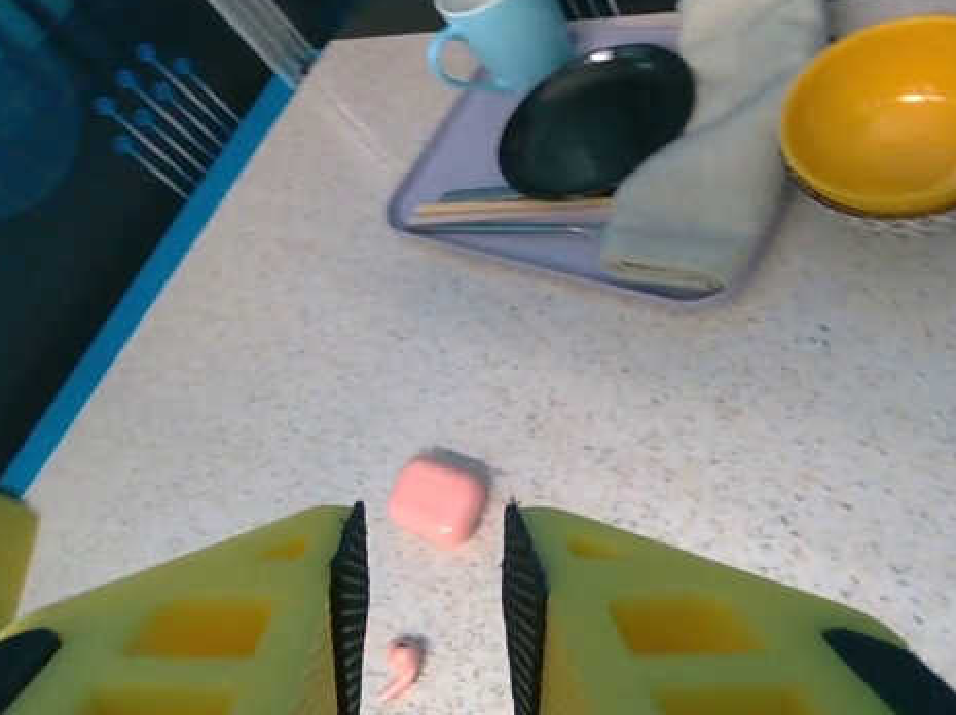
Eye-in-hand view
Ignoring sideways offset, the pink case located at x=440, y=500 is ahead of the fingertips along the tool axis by 0.29 m.
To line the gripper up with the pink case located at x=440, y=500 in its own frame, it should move 0.01 m right and 0.27 m down.
